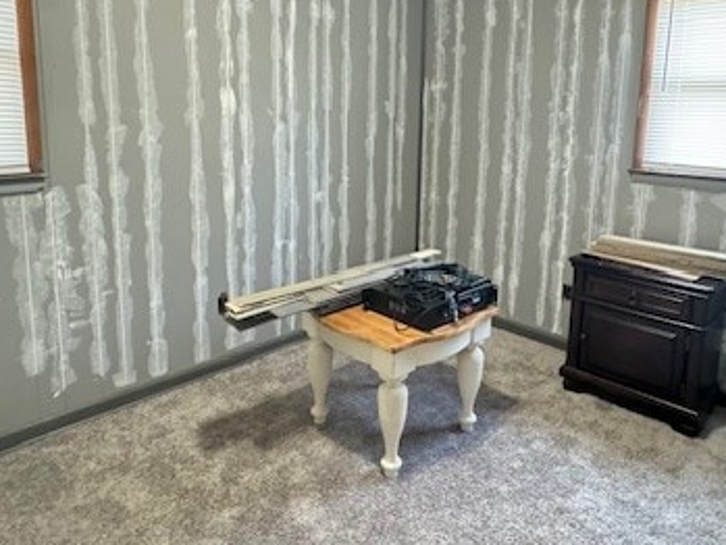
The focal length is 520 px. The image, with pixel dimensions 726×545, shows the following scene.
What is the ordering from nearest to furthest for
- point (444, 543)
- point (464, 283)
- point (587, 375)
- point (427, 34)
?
point (444, 543)
point (464, 283)
point (587, 375)
point (427, 34)

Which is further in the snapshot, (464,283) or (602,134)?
(602,134)

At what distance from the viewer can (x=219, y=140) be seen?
2.66m

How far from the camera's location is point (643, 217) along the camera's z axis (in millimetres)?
2793

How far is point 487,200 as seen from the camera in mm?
3441

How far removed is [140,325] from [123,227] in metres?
0.49

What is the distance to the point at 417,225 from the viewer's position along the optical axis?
12.8 ft

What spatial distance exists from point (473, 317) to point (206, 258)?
55.8 inches

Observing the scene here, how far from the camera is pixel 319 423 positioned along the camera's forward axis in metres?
2.52

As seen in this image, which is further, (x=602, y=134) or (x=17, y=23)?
(x=602, y=134)

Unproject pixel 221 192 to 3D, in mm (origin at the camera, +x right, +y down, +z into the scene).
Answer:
(-746, -450, 2751)

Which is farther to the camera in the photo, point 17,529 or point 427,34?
point 427,34

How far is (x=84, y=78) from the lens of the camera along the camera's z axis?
2166 millimetres

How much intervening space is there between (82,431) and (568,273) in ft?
8.78

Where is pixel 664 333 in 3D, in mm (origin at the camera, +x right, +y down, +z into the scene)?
(1387, 254, 2445)

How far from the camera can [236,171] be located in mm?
2775

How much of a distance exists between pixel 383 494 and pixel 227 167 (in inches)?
67.2

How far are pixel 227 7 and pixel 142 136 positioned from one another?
786 millimetres

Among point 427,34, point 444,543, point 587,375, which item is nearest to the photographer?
point 444,543

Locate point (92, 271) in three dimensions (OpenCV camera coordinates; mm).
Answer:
(-1216, -33, 2415)

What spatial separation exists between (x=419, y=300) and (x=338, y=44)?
175cm

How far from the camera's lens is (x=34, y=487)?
2152mm

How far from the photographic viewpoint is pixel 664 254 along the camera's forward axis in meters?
2.59
